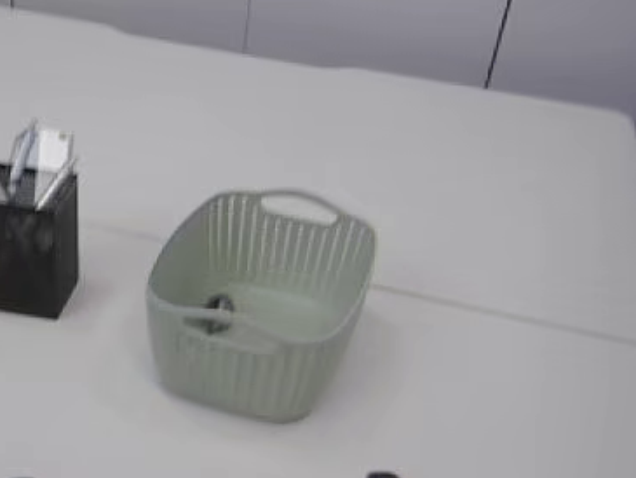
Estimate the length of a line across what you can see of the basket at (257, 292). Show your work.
Physical size ≈ 16.2 cm
Opposite edges: (155, 265), (352, 331)
Apparent size = sqrt((352 - 155)^2 + (331 - 265)^2) = 208 px
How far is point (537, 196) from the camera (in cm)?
98.9
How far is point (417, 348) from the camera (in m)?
0.732
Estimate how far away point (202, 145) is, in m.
1.045
